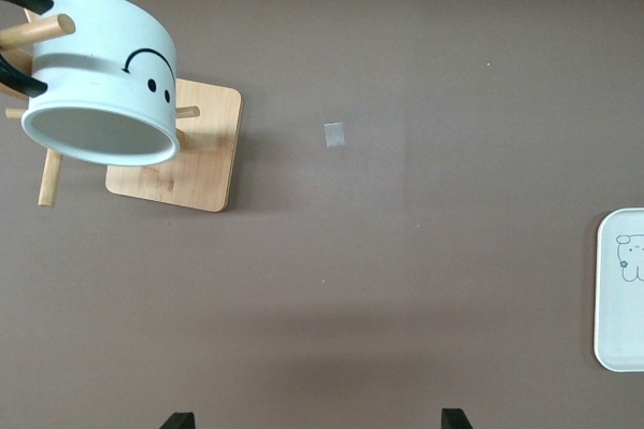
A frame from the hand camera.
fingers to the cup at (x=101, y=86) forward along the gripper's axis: 107 millimetres.
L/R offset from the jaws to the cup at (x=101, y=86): Left 143 millimetres.
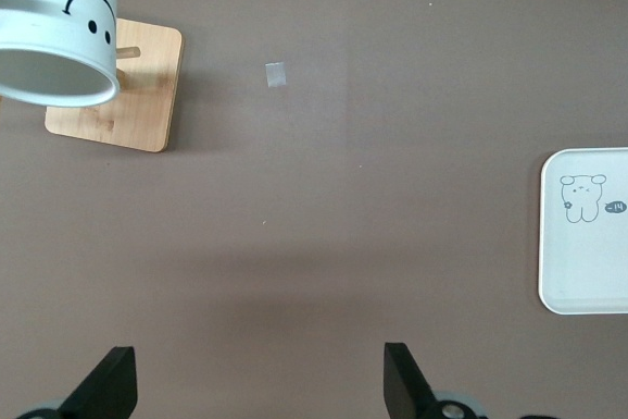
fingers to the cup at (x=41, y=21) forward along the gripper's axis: 109 millimetres.
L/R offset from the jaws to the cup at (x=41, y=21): Left 143 millimetres.
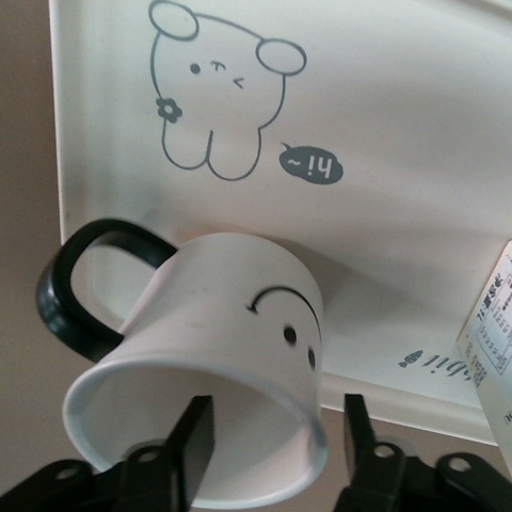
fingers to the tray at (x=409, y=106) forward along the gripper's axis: 11 millimetres.
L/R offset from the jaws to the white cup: Left 18 millimetres.
